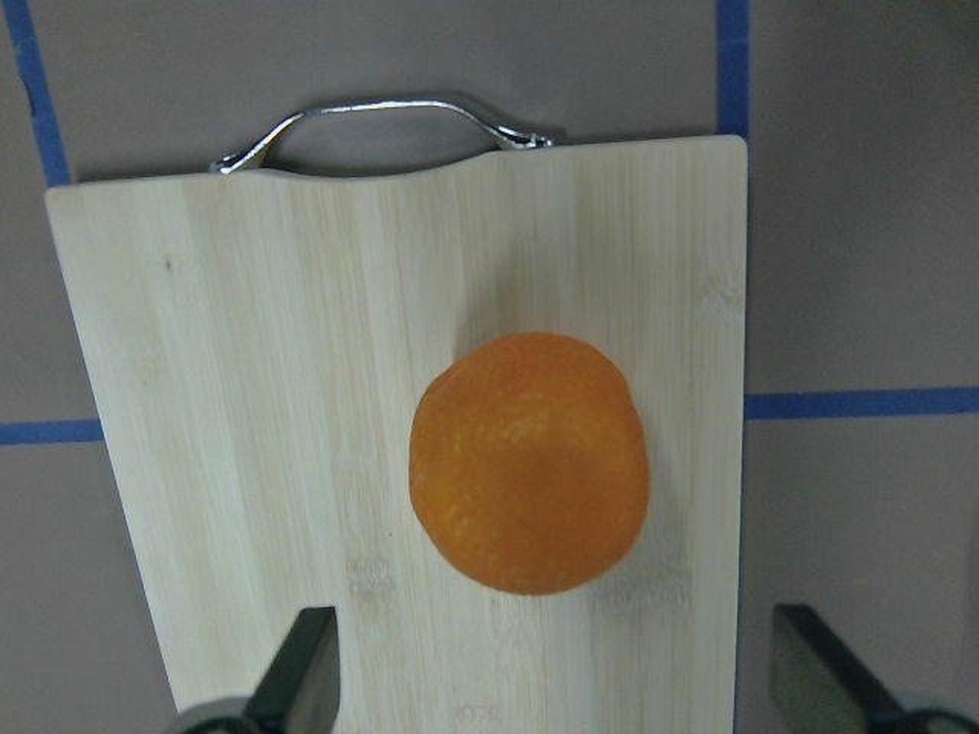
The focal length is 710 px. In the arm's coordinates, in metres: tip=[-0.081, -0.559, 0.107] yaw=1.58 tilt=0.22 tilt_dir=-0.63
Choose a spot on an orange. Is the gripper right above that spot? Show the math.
Orange: pixel (531, 464)
Where the gripper would land: (555, 558)
Gap right in the picture ≈ -0.006 m
Gap up in the picture ≈ 0.026 m
Picture right, in the arm's axes = (cos(yaw), sin(yaw)) = (cos(1.58), sin(1.58)) = (-0.009, 1.000)
Picture up, in the arm's axes = (-sin(yaw), cos(yaw)) = (-1.000, -0.009)
Move = gap right × picture right + gap up × picture up = -0.006 × (-0.009, 1.000) + 0.026 × (-1.000, -0.009) = (-0.026, -0.006) m
New position = tip + move = (-0.081, -0.559) + (-0.026, -0.006) = (-0.107, -0.565) m
Length of the move = √((-0.026)² + (-0.006)²) = 0.027 m
Lined up (within 0.02 m)? 0.027 ≥ 0.02, so no
